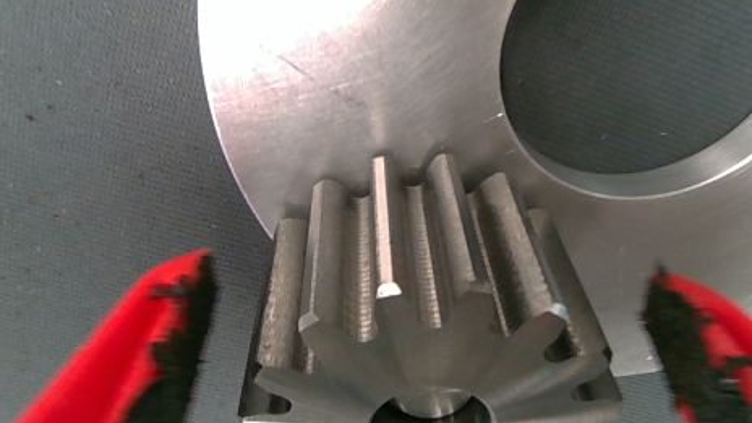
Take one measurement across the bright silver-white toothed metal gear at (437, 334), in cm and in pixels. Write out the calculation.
Physical size ≈ 4.4 cm
Endpoints: (256, 334), (602, 334)
Size in pixels = 602 - 256 = 346 px
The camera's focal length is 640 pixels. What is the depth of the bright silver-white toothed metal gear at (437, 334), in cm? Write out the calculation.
Distance = focal length × physical size / size in pixels = 640 × 4.4 / 346 = 8.1 cm
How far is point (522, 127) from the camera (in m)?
0.109
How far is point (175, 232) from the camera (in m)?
0.117
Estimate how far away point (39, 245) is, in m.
0.117
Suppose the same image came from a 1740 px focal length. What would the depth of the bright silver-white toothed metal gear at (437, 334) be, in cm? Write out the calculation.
Distance = focal length × physical size / size in pixels = 1740 × 4.4 / 346 = 22.1 cm
